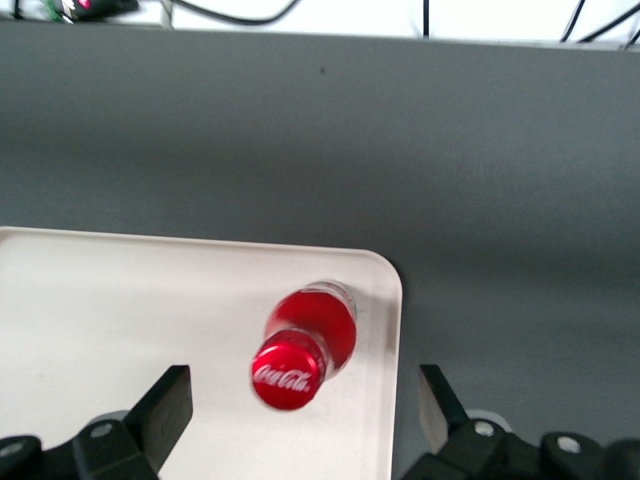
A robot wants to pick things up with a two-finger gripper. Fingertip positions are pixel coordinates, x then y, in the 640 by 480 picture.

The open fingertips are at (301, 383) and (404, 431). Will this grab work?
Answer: No

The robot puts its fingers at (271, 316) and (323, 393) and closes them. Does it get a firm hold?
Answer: Yes

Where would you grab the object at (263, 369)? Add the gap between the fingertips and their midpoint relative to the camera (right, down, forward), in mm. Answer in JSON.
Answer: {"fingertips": [[247, 330], [344, 384]], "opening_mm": 52, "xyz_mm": [-14, 55, 181]}

